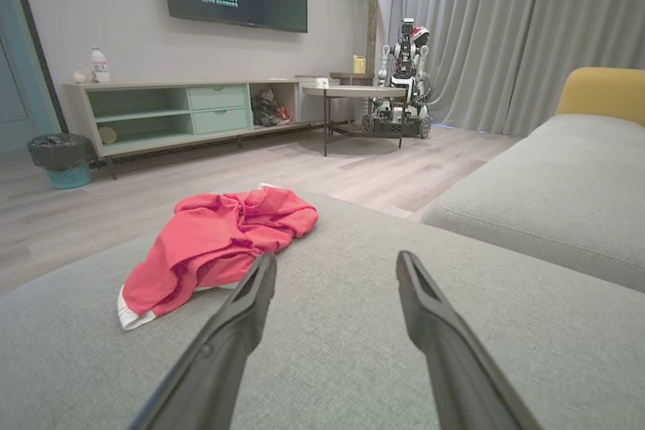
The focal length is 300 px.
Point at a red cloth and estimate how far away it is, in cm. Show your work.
Pixel: (226, 228)
Edges: (128, 277), (301, 200)
Size in the image = √((301 - 128)² + (277 - 200)²) = 189 px
Actual size ≈ 22.3 cm
Distance from the camera = focal length · actual size / size in the image = 300 · 22.3 / 189 = 35.4 cm
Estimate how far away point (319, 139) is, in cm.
276.6
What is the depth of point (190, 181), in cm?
171.8
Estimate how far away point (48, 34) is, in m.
1.575
